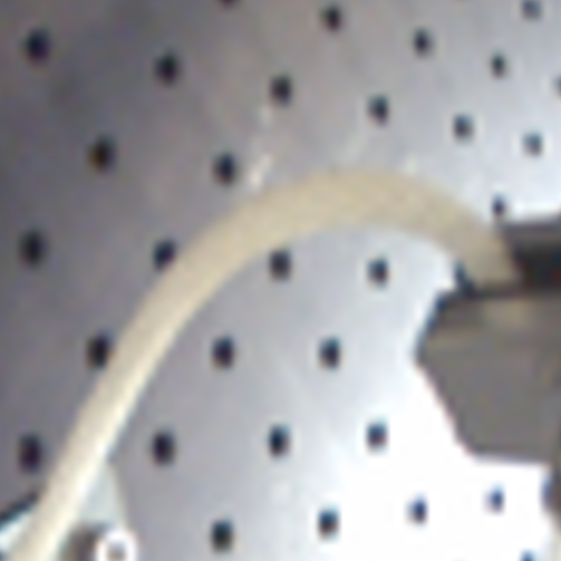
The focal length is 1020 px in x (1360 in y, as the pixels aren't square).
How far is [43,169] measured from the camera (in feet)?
0.754

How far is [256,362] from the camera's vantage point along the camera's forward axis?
26.5 centimetres

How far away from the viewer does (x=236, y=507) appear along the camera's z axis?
0.856 ft

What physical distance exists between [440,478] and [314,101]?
0.095m

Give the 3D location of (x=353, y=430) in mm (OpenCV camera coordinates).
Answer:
(20, 32, 285)

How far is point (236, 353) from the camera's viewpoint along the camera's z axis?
10.31 inches

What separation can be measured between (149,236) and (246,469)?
0.053 metres

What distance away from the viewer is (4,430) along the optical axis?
22.3 cm

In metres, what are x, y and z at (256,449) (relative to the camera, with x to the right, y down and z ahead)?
(-0.006, 0.033, 0.265)

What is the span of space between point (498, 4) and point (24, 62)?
167 mm

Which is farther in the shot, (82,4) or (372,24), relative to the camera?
(372,24)

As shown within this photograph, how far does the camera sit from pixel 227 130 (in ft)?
0.856

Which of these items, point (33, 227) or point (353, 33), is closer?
point (33, 227)

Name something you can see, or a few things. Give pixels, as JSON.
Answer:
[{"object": "cable", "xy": [169, 295]}]

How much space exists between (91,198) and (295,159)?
0.062 meters

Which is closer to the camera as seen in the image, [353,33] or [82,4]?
[82,4]

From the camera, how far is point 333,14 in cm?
28.7

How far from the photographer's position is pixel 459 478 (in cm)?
31.1
